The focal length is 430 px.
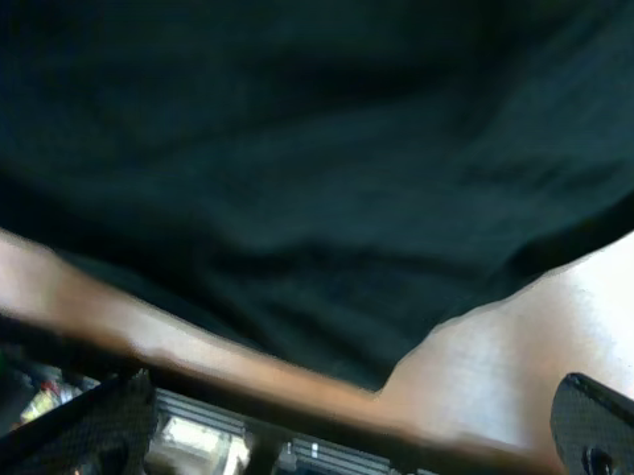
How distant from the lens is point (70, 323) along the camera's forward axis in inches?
14.91

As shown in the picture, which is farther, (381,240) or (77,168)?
(77,168)

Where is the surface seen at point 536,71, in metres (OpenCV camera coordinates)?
(0.067, -0.051, 0.124)

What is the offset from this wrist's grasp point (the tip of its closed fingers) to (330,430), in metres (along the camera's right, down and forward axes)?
(0.004, 0.123, 0.255)

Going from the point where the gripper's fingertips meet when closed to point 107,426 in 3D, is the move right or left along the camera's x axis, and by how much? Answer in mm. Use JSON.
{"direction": "left", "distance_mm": 46}

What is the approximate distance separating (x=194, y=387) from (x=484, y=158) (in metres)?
0.318

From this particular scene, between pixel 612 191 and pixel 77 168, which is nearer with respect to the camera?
pixel 612 191

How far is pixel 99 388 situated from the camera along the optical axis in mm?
84

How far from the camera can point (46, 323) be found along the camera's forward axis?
1.299 feet

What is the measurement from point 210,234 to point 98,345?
239 mm

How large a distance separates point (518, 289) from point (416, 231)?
0.056m

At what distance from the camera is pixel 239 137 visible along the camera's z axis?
179mm

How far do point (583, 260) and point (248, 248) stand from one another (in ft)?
0.506

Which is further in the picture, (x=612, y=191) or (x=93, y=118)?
(x=93, y=118)

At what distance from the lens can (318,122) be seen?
0.534 feet

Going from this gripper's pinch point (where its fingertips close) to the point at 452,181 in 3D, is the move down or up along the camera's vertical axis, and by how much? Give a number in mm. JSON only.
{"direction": "up", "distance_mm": 56}

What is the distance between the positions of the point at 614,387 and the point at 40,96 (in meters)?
0.314

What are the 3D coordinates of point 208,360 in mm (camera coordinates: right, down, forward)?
(-84, 97, 344)

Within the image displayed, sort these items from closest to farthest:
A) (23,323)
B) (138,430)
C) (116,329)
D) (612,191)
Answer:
(138,430)
(612,191)
(116,329)
(23,323)

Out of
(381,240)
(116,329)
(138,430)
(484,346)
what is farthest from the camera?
(116,329)

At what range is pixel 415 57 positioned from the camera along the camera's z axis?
0.444 ft

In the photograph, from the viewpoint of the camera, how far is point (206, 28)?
153mm

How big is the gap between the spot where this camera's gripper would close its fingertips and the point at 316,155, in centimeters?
10.4

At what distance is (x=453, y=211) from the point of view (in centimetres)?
16.5

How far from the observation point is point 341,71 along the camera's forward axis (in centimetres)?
14.7

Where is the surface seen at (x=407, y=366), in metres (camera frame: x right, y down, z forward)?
(0.056, 0.079, 0.260)

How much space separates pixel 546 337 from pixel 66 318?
1.197 feet
